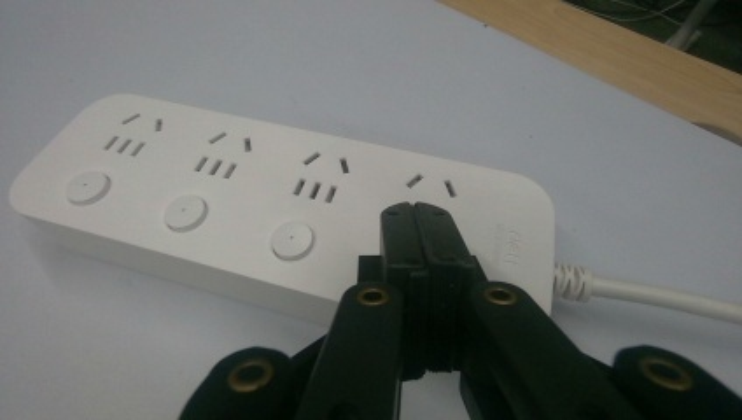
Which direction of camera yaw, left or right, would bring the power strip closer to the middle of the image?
left

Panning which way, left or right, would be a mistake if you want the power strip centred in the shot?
right

